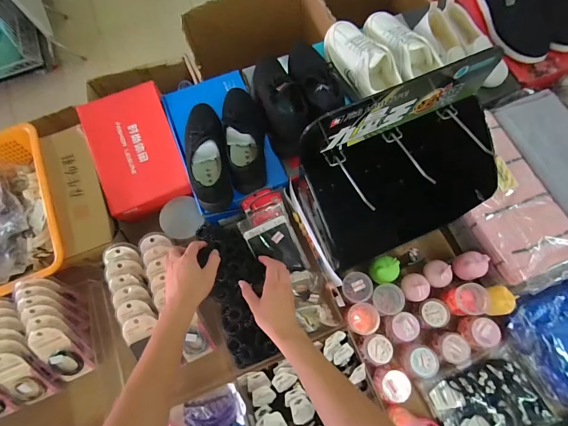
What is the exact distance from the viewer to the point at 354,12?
1.38 metres

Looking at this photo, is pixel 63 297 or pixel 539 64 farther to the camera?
pixel 539 64

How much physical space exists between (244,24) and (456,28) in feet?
2.51

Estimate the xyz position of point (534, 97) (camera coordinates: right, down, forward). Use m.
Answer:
(0.597, -0.275, 0.737)

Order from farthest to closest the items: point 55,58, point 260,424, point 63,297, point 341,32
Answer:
point 55,58 → point 341,32 → point 63,297 → point 260,424

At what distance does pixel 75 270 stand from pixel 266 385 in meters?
0.51

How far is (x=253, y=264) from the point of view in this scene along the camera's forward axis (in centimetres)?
65.6

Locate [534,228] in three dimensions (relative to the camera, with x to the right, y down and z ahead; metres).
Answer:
(0.485, 0.030, 0.600)

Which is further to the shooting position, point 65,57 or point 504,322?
point 65,57

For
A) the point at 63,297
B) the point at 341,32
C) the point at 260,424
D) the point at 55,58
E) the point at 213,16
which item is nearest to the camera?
the point at 260,424

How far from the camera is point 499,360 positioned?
0.62 m

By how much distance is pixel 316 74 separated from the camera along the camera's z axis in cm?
63.9

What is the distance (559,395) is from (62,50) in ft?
9.88

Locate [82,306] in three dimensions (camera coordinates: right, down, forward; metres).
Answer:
(-0.453, 0.210, 0.692)

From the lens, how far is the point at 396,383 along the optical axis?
583 millimetres

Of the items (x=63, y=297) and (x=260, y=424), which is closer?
(x=260, y=424)

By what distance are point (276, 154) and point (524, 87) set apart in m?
0.62

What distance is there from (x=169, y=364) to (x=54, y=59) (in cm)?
262.5

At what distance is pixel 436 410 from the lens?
58.6 centimetres

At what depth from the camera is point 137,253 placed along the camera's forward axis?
65.0cm

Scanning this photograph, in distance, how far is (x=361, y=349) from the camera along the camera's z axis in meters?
0.62

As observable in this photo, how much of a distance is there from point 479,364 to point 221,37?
1.31m

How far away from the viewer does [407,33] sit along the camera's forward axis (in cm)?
67.8
